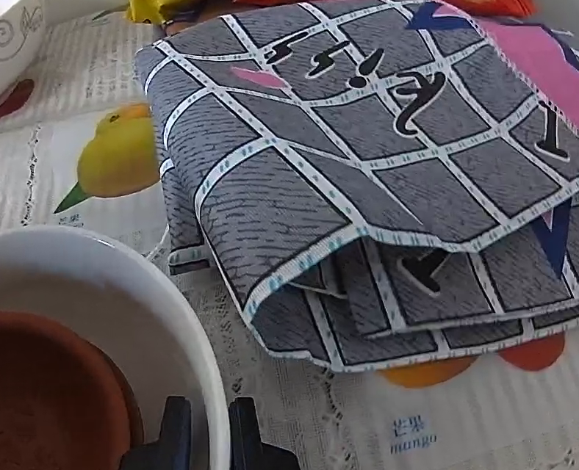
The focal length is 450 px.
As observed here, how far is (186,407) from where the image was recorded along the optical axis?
96 millimetres

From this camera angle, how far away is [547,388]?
0.465 ft

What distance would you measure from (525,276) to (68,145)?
23.0 cm

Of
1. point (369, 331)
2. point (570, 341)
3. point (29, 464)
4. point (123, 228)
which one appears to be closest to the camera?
point (29, 464)

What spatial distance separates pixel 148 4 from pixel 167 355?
0.880ft

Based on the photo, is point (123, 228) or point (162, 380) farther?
point (123, 228)

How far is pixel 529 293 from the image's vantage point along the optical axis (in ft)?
0.482

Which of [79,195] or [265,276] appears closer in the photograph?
[265,276]

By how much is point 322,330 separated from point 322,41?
13.8 cm

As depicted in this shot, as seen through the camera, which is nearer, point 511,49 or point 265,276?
point 265,276

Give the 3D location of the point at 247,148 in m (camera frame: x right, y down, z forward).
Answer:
(-0.011, -0.025, 0.127)

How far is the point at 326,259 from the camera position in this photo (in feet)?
0.492

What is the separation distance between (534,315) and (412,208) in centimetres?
5.9

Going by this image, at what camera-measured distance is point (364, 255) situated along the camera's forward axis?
0.149 metres

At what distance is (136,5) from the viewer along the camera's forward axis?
0.276 meters

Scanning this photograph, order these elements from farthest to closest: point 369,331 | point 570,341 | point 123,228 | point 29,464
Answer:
point 123,228, point 570,341, point 369,331, point 29,464

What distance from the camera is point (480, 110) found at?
190mm

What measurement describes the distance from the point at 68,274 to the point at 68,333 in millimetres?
21

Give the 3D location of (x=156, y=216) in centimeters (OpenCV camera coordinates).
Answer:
(-5.9, -0.9, 19.6)

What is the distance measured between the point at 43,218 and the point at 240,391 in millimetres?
133

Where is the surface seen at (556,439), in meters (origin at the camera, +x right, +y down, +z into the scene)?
(0.099, 0.067, 0.130)

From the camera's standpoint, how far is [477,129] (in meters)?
0.184

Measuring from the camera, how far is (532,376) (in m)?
0.145
